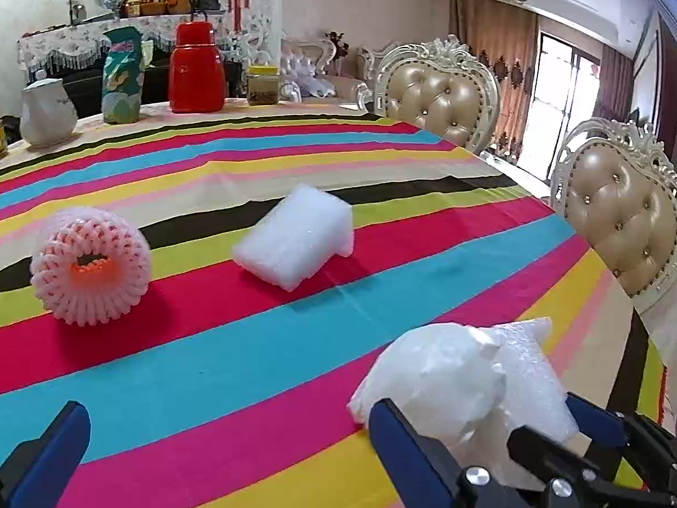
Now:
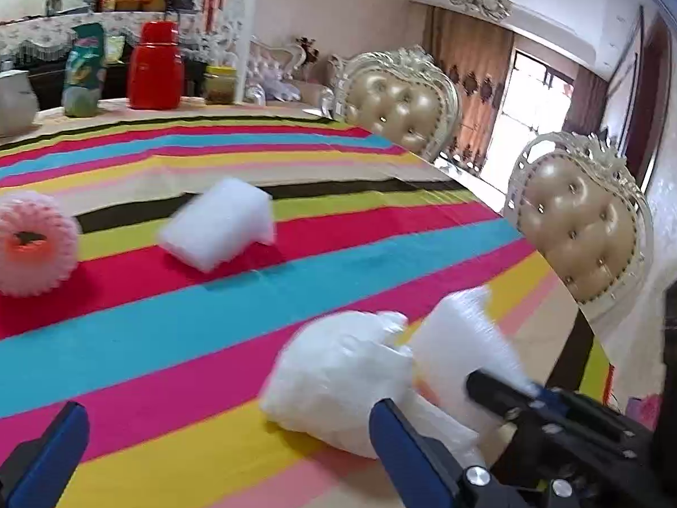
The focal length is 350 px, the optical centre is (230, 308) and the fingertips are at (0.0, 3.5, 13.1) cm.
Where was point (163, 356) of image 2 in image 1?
[255, 389]
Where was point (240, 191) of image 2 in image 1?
[316, 200]
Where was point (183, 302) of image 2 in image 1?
[270, 325]
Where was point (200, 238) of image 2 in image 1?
[283, 253]
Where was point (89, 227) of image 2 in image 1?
[153, 244]
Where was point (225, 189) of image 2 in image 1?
[300, 197]
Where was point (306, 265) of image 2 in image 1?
[387, 278]
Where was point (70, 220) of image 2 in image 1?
[140, 239]
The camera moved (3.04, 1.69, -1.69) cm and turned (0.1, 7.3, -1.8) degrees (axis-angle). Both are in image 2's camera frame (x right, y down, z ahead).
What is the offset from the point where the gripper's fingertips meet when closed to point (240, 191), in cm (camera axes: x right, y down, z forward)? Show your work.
Match in image 1: (316, 200)
Lens distortion: too large to triangulate
Depth ~ 27.8 cm
Right of the camera ~ 0.8 cm
Down from the camera ~ -9.7 cm
From the fingertips = (right, down, depth) - fingertips = (0.8, -9.7, 27.8) - (0.0, 3.5, 13.1) = (0.8, -13.2, 14.7) cm
Between the fingers? no
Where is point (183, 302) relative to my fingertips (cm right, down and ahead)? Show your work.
Match in image 1: (270, 325)
Lens distortion: small
With the camera's turn undone = (270, 325) rotated by (-0.1, -7.3, 1.8) degrees = (225, 326)
Shift in x = 225 - 183 = 42 px
Pixels from centre = 225 - 230 = -5 px
Depth = (focal length * move right - pixels from centre * move ahead) / shift = (350 * 3.04 - (-5) * (-1.69)) / 42 = (1064 - 8.45) / 42 = 1055.55 / 42 = 25.1 cm
Right of the camera = (x - centre x) * depth / focal length = (183 - 230) * 25.1 / 350 = -3.4 cm
Down from the camera = (y - centre y) * depth / focal length = (302 - 308) * 25.1 / 350 = -0.4 cm
From the fingertips = (right, down, depth) - fingertips = (-3.4, -0.4, 25.1) - (0.0, 3.5, 13.1) = (-3.4, -3.9, 12.0) cm
Between the fingers? no
